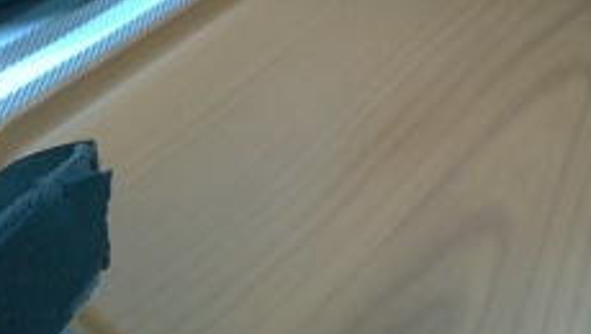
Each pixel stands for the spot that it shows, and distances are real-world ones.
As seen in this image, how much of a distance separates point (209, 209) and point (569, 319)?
0.12 meters

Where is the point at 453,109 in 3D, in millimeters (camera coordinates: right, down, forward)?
(62, -23, 216)

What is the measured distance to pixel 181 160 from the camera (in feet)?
0.63

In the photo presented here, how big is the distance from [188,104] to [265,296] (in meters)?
0.08

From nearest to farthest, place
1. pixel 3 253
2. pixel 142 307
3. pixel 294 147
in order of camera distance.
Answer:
1. pixel 3 253
2. pixel 142 307
3. pixel 294 147

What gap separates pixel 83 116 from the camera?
0.20m

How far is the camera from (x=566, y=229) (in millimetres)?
188

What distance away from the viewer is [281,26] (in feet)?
0.77

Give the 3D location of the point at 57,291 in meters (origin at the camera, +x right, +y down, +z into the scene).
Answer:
(-0.031, 0.016, 0.076)

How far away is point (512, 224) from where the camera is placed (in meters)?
0.19

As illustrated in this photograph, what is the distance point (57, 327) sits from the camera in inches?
3.04

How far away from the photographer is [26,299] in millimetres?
70

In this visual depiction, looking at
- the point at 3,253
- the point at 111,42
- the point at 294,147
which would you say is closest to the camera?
the point at 3,253

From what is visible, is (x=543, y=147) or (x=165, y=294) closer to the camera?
(x=165, y=294)

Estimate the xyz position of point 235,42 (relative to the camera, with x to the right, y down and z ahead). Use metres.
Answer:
(-0.024, -0.051, 0.227)

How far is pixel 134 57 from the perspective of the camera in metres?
0.21

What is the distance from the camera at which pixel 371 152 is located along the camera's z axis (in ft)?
0.66

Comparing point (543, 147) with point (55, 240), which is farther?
point (543, 147)

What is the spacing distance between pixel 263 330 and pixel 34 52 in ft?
0.46

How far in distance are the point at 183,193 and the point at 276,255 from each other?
37 mm

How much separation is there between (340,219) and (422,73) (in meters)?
0.08

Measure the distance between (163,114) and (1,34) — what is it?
0.257 ft

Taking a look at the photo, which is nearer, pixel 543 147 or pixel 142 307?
pixel 142 307
